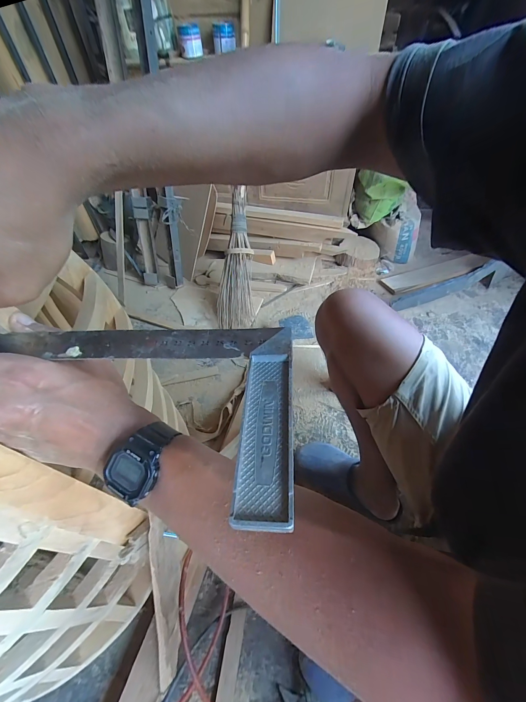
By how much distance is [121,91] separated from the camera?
0.477 feet

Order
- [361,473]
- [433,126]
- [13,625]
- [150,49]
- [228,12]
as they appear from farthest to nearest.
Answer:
[228,12], [150,49], [361,473], [13,625], [433,126]

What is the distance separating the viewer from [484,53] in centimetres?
16.9

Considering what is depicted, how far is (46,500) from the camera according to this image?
22.1 cm

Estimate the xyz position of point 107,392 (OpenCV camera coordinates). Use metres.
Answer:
(-0.123, 0.032, 0.220)

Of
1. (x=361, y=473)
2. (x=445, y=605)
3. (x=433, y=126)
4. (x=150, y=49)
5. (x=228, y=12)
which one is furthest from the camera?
(x=228, y=12)

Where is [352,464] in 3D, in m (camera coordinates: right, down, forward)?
(0.200, 0.254, 0.627)

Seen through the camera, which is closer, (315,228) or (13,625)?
(13,625)

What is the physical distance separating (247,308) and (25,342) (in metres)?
0.858

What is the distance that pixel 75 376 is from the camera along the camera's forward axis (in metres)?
0.204

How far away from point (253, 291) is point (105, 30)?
2.812ft

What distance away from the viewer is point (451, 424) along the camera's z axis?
16.38 inches

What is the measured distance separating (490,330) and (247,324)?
852 mm

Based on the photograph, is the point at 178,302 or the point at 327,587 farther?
the point at 178,302

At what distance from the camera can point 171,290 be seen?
1182mm

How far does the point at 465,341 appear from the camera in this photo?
946mm

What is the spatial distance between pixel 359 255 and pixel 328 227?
0.200m

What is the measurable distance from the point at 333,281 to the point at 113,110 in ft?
3.597

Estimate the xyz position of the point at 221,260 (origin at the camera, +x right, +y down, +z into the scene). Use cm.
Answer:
(-17.9, -39.4, 122.2)

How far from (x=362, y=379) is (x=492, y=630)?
34.9 centimetres

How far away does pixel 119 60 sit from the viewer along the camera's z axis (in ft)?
2.792

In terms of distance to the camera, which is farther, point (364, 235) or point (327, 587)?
point (364, 235)

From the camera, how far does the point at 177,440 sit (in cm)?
21.5
